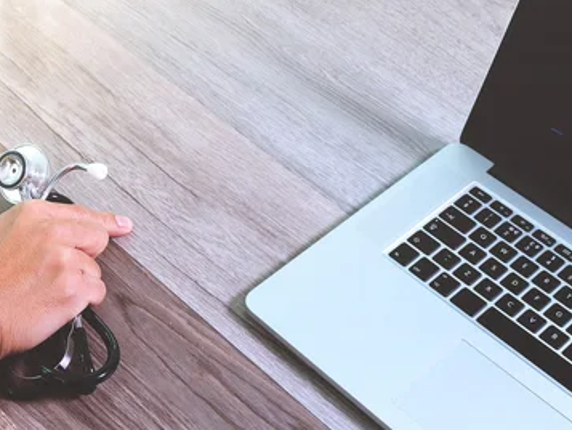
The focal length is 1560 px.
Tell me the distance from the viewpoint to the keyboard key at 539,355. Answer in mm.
1199 millimetres.
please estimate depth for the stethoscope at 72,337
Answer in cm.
121.8 centimetres.
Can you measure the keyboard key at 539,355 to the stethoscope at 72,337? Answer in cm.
36.1 centimetres.
